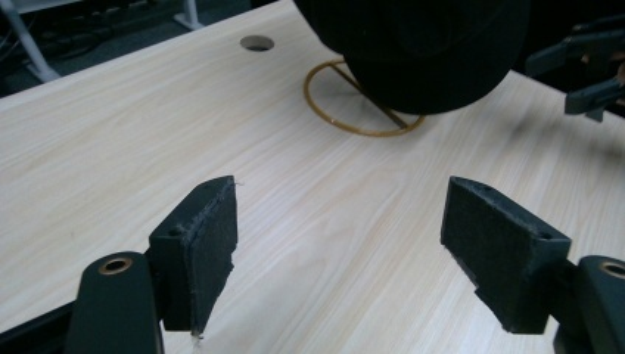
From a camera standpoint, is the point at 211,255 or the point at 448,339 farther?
the point at 448,339

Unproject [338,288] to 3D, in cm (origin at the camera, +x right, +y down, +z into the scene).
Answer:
(2.1, 8.6, 24.5)

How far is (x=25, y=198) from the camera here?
0.858 ft

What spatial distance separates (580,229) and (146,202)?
1.346ft

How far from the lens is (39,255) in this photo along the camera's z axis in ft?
0.76

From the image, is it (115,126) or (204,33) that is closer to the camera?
(115,126)

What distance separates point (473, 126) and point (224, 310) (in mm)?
362

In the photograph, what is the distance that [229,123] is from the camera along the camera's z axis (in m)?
0.35

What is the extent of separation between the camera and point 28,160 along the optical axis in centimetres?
28.7

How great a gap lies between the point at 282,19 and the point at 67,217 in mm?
440

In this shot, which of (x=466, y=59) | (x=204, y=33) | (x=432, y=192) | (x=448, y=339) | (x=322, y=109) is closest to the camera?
(x=448, y=339)

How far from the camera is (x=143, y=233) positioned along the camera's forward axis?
0.834ft

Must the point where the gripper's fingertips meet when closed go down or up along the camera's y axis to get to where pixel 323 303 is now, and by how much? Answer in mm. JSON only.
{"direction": "down", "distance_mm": 87}

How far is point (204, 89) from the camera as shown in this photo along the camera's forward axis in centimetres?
38.8

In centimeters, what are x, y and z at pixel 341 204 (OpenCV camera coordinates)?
(2.8, 2.6, 29.9)

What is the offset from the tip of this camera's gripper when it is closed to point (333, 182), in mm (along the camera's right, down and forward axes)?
(12, -1, 203)

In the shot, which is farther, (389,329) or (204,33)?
(204,33)

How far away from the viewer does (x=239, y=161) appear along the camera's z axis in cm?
31.8

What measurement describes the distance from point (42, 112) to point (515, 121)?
560 mm

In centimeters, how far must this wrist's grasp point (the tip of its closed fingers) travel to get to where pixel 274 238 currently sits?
16.6

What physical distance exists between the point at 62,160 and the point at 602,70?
0.56 metres

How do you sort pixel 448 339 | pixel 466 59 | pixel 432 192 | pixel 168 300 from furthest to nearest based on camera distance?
pixel 432 192, pixel 466 59, pixel 448 339, pixel 168 300

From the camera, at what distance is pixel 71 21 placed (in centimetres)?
169.9

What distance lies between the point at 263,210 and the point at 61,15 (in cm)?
203.7

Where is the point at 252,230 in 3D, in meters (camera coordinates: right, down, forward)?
(-0.049, 0.046, 0.269)

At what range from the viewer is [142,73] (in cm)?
39.4

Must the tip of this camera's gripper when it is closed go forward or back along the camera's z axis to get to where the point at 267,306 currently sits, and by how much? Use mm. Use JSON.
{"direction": "forward", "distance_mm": 118}
